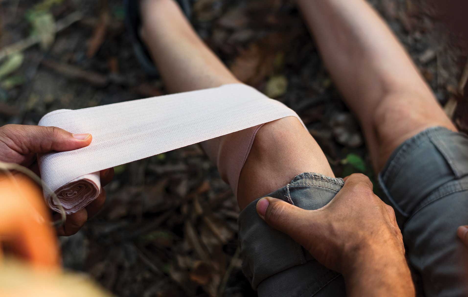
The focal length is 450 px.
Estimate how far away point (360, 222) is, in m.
0.518
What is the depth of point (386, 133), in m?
0.695
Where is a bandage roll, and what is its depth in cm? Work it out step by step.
Location: (145, 134)
Opposite edges: (40, 169), (279, 102)
Span in pixels = √((279 − 40)² + (169 − 102)²) = 248 px
Physical span ≈ 32.0 cm
Depth = focal length × physical span ÷ span in pixels = 450 × 32.0 ÷ 248 = 58.1 cm
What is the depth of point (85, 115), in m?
0.580
